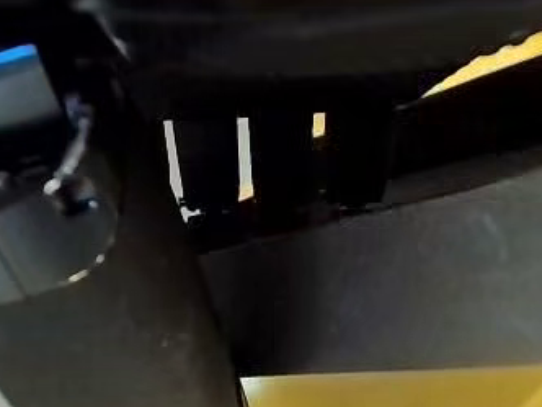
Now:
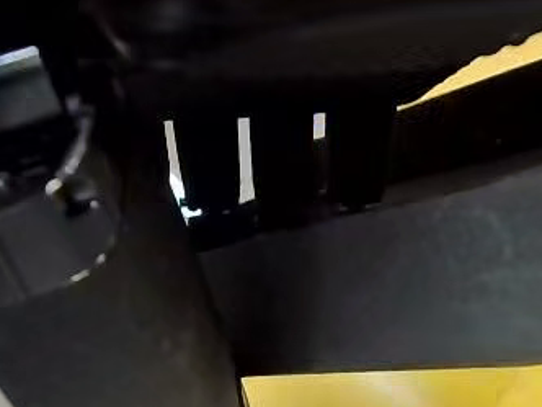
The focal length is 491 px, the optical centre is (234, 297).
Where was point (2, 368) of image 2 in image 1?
on the gripper
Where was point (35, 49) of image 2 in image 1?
on the gripper
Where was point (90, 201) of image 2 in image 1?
on the gripper
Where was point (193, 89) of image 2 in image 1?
on the gripper
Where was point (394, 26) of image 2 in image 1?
on the gripper
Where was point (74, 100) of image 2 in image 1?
on the gripper
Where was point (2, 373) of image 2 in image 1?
on the gripper
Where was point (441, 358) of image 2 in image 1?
on the gripper
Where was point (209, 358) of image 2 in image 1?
on the gripper
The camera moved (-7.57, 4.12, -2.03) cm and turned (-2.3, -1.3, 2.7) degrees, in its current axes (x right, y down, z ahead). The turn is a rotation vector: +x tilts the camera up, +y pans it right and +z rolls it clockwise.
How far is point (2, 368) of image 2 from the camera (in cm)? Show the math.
Match in image 1: it moves with the camera, so can't triangulate
Depth by eye ≈ 6.5 cm
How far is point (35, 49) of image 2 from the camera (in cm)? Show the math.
Match in image 1: it moves with the camera, so can't triangulate
Depth by eye ≈ 5.3 cm
